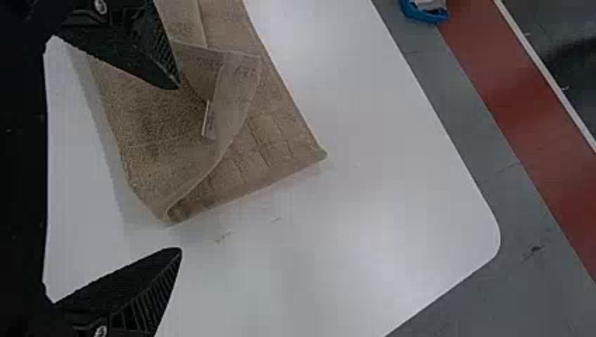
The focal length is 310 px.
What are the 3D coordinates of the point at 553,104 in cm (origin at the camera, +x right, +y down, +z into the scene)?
(178.7, -44.8, 215.6)

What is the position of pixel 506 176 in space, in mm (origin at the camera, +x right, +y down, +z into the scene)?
(1127, 50, 1671)

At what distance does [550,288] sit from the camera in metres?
1.484

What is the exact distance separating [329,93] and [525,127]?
2.087 m

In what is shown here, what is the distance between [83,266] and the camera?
0.711 ft

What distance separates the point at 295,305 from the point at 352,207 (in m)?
0.110

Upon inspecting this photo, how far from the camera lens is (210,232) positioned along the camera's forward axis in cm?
25.5

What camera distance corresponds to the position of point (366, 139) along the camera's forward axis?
351mm

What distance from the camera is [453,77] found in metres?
1.821

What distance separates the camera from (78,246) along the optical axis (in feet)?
0.721

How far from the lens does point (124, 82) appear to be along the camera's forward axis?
27.3 cm

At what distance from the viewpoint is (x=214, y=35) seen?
32.6 cm

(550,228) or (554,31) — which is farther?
(554,31)

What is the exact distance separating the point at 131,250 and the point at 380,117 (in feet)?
0.962

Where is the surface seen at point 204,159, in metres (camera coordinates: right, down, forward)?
(-0.087, -0.007, 0.272)

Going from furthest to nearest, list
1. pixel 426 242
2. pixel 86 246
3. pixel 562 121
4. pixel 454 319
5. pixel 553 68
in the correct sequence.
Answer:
pixel 553 68 > pixel 562 121 > pixel 454 319 > pixel 426 242 > pixel 86 246

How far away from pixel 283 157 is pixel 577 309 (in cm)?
195.4

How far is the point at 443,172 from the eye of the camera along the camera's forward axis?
0.376 metres

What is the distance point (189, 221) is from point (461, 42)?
2.266 meters

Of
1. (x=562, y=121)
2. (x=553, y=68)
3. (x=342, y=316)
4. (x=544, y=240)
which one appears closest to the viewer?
(x=342, y=316)

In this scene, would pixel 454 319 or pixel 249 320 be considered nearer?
pixel 249 320

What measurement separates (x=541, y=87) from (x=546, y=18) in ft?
3.168

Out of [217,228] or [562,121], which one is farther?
[562,121]
